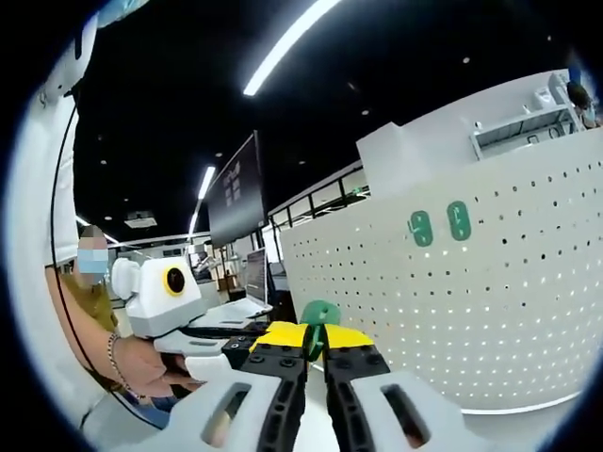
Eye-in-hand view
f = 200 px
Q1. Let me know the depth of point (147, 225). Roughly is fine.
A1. 4.1m

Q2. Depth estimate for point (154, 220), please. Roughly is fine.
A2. 4.1m

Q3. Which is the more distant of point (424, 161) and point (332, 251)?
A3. point (424, 161)

